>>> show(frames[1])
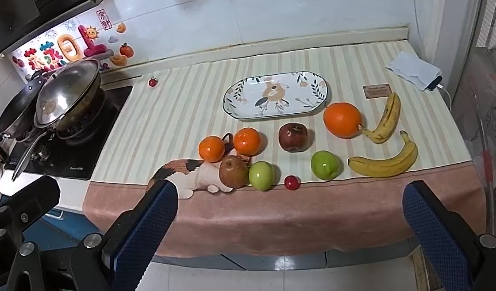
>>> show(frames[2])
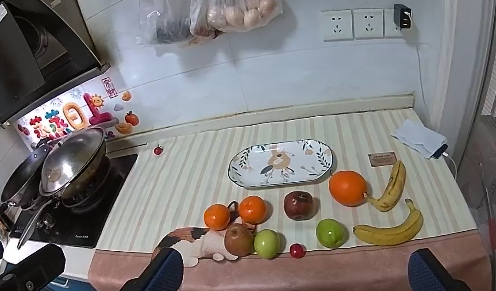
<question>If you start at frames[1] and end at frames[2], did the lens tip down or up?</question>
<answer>Up.</answer>
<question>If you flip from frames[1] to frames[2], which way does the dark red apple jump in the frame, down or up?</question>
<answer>Down.</answer>
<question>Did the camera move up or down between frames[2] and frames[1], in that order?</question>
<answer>Down.</answer>
